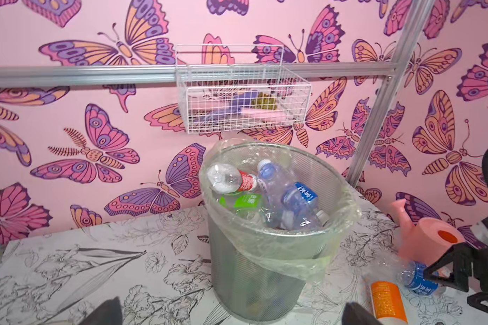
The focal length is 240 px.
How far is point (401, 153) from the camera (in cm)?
77.7
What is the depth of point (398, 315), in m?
0.48
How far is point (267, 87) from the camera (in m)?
0.59
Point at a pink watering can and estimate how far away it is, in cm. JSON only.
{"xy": [425, 236], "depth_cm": 57.5}
